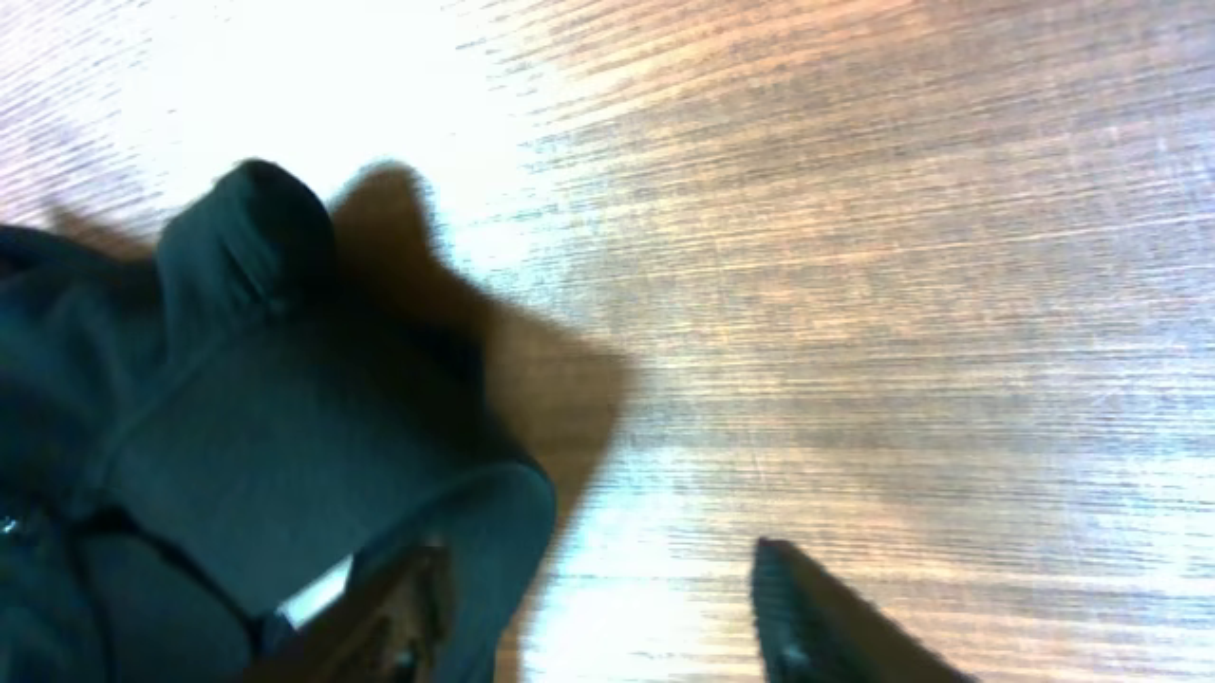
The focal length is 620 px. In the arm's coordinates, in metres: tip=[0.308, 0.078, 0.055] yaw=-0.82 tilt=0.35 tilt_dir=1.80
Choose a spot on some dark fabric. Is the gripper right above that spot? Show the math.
Dark fabric: at (230, 406)
Where the gripper would land: (682, 414)
Gap right in the picture ≈ -0.099 m
Gap up in the picture ≈ 0.005 m
Picture right, in the arm's axes = (cos(yaw), sin(yaw)) = (cos(-0.82), sin(-0.82)) = (0.682, -0.731)
Picture up, in the arm's axes = (-sin(yaw), cos(yaw)) = (0.731, 0.682)
Move = gap right × picture right + gap up × picture up = -0.099 × (0.682, -0.731) + 0.005 × (0.731, 0.682) = (-0.064, 0.076) m
Goal = tip + move = (0.308, 0.078) + (-0.064, 0.076) = (0.244, 0.154) m
Distance to move = √((-0.064)² + 0.076²) = 0.099 m
Lined up (within 0.02 m)? 0.099 ≥ 0.02, so no
